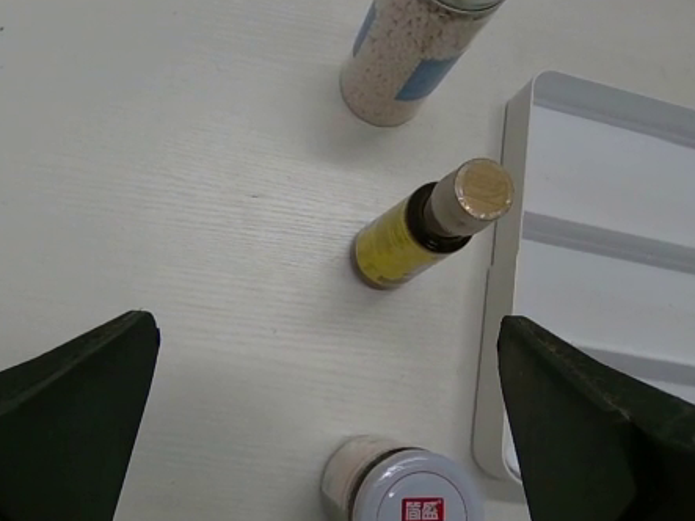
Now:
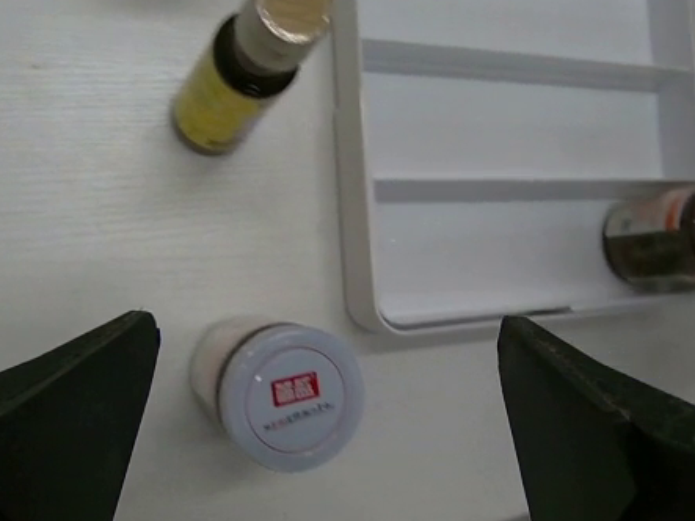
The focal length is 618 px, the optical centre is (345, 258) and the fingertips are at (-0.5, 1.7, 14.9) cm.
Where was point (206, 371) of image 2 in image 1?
[341, 476]
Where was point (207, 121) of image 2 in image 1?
[384, 262]
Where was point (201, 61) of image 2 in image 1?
[391, 214]
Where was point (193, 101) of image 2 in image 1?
[376, 244]
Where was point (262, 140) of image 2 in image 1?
[424, 283]
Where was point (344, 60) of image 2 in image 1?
[504, 225]
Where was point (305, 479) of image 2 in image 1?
out of view
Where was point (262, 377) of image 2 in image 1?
[396, 493]
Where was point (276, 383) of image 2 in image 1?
[407, 501]
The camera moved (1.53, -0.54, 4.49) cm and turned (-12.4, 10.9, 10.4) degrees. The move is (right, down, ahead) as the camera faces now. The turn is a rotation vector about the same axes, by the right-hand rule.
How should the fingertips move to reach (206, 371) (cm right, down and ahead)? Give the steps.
Same point in image 1: (341, 476)
Lens distortion: small
Corrected for the turn = (341, 476) rotated by (12.4, -10.9, -10.4) degrees = (252, 344)
Parallax in x = 252 − 206 = 46 px
Pixels from centre = 252 − 345 = -93 px
Depth = (focal length × move right − pixels from centre × move ahead) / parallax = (618 × 1.53 − (-93) × 4.49) / 46 = (945.54 − (-417.57)) / 46 = 1363.11 / 46 = 29.6 cm
Right of the camera = (x − centre x) × depth / focal length = (206 − 345) × 29.6 / 618 = -6.7 cm
Down from the camera = (y − centre y) × depth / focal length = (371 − 258) × 29.6 / 618 = 5.4 cm
From the fingertips = (right, down, depth) − fingertips = (-6.7, 5.4, 29.6) − (-0.5, 1.7, 14.9) = (-6.2, 3.7, 14.7) cm
If I closed now, would that point be between the fingertips? no
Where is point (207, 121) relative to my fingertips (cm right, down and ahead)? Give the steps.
Same point in image 1: (384, 262)
Lens distortion: small
Corrected for the turn = (384, 262) rotated by (12.4, -10.9, -10.4) degrees = (253, 130)
Parallax in x = 253 − 207 = 46 px
Pixels from centre = 253 − 345 = -92 px
Depth = (focal length × move right − pixels from centre × move ahead) / parallax = (618 × 1.53 − (-92) × 4.49) / 46 = (945.54 − (-413.08)) / 46 = 1358.62 / 46 = 29.5 cm
Right of the camera = (x − centre x) × depth / focal length = (207 − 345) × 29.5 / 618 = -6.6 cm
Down from the camera = (y − centre y) × depth / focal length = (121 − 258) × 29.5 / 618 = -6.5 cm
From the fingertips = (right, down, depth) − fingertips = (-6.6, -6.5, 29.5) − (-0.5, 1.7, 14.9) = (-6.1, -8.2, 14.6) cm
If I closed now, would that point be between the fingertips? no
